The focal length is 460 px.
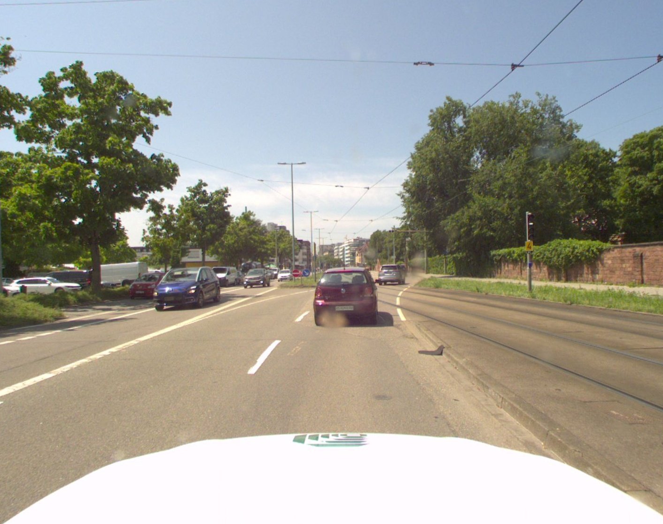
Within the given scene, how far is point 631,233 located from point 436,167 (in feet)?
140

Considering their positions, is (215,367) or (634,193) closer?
(215,367)

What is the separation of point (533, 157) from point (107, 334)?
1617 inches

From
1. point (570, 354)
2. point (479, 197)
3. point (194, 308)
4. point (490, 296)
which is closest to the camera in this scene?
point (570, 354)

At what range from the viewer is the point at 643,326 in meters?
9.88

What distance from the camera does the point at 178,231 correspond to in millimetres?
35150

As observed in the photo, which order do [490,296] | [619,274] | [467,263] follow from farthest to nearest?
[467,263], [619,274], [490,296]

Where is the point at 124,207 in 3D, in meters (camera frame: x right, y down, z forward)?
(-11.47, -3.00, 24.98)

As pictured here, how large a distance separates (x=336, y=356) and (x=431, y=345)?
1970 millimetres

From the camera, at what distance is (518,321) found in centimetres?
1123

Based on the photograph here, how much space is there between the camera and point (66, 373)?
6.67 metres

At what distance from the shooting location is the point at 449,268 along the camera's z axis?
55970 millimetres

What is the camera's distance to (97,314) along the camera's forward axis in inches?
710

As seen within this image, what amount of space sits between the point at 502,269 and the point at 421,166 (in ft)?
41.2

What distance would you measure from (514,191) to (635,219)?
40151 millimetres

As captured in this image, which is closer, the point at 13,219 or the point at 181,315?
the point at 181,315

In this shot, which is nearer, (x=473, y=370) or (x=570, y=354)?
(x=473, y=370)

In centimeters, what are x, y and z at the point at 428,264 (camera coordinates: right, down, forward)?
(1427, 37, 6814)

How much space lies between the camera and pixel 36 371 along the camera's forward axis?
6972 mm

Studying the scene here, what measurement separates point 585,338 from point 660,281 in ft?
50.5

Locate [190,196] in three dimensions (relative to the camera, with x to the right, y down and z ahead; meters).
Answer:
(-14.36, -6.51, 45.75)

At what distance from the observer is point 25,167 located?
842 inches

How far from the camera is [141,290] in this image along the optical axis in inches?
997
